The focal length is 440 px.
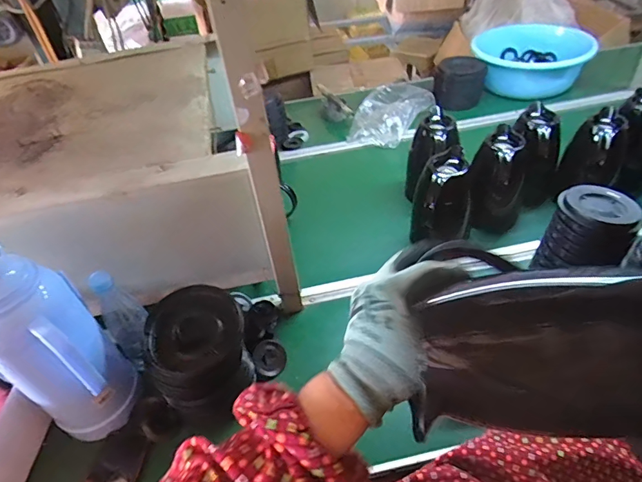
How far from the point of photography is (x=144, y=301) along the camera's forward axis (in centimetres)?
82.8

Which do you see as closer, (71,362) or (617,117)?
(71,362)

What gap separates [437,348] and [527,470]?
0.265 metres

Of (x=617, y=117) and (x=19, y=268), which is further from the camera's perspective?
(x=617, y=117)

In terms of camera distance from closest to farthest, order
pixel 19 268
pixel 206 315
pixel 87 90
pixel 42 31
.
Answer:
pixel 19 268
pixel 206 315
pixel 87 90
pixel 42 31

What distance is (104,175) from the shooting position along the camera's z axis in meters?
0.703

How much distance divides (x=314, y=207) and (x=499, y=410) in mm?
965

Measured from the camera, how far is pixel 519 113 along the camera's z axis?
148.3 cm

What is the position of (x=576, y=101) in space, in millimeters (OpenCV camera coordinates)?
(853, -465, 1464)

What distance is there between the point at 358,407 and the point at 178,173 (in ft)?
1.640

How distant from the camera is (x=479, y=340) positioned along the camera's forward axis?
31.9 centimetres

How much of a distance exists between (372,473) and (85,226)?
1.922 ft

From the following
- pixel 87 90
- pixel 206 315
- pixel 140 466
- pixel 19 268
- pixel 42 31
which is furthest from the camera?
pixel 42 31

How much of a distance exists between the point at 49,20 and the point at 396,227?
1.252 meters

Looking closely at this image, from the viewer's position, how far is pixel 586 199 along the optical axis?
0.738 metres

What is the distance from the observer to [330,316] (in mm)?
846

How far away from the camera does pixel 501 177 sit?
92.5 cm

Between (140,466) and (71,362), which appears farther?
(140,466)

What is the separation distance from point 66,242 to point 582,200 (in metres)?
0.858

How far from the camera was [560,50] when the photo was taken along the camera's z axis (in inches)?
60.69

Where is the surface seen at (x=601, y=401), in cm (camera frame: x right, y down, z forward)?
(19.7, 11.3, 30.8)

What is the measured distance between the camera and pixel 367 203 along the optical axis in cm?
119.1

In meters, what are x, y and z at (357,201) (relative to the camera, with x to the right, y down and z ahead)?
(0.099, -0.107, 1.194)
